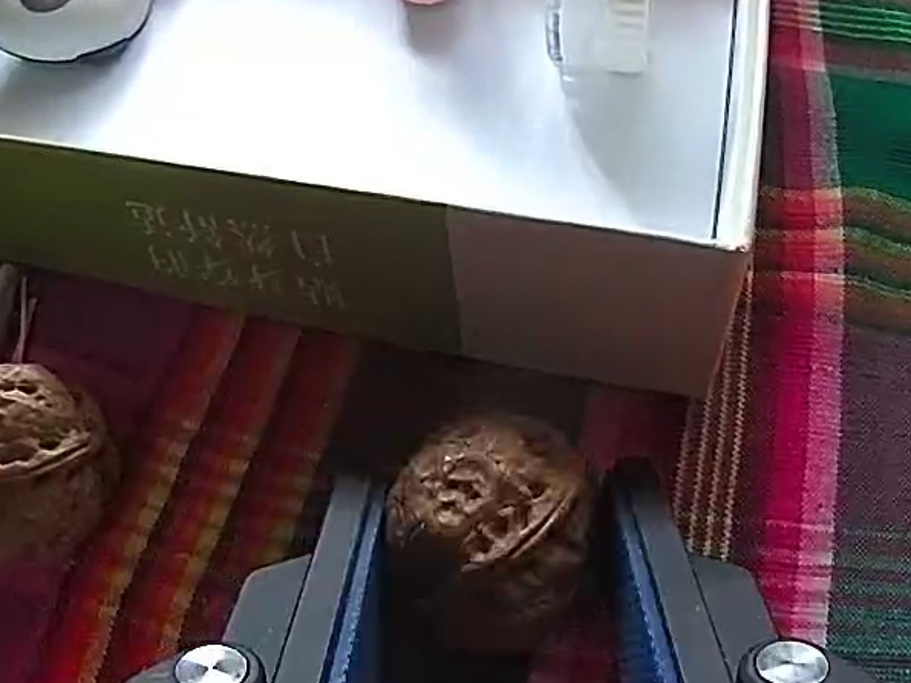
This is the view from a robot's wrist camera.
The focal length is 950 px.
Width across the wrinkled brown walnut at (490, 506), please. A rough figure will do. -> 2 cm
